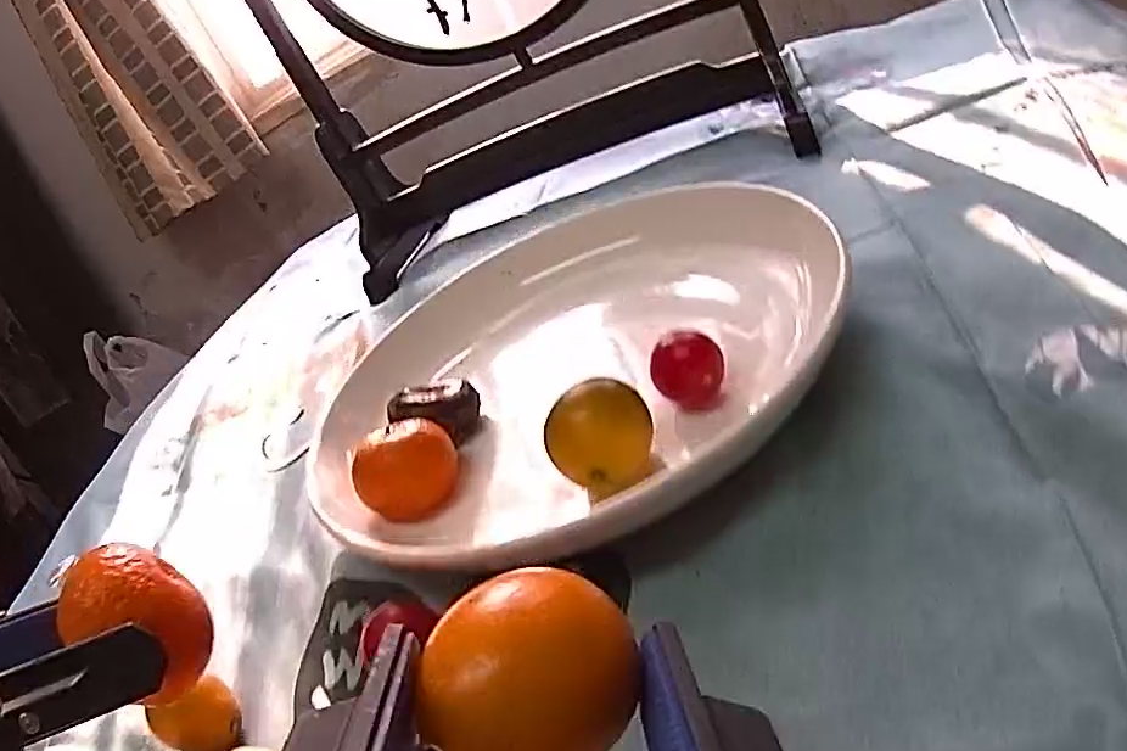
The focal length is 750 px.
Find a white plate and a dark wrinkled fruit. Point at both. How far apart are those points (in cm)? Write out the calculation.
White plate: at (744, 264), depth ≈ 33.8 cm
Dark wrinkled fruit: at (447, 402), depth ≈ 33.6 cm
Offset in the image plane ≈ 15.4 cm
Depth offset = 33.8 - 33.6 = 0.2 cm
Straight-line distance = √(offset in the image plane² + depth offset²) = √(15.4² + 0.2²) = 15.4 cm
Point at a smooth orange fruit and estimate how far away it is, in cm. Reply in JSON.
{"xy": [528, 676], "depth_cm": 10.9}
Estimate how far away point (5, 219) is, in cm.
135.5
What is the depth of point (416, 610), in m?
0.253
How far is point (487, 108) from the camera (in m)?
1.138
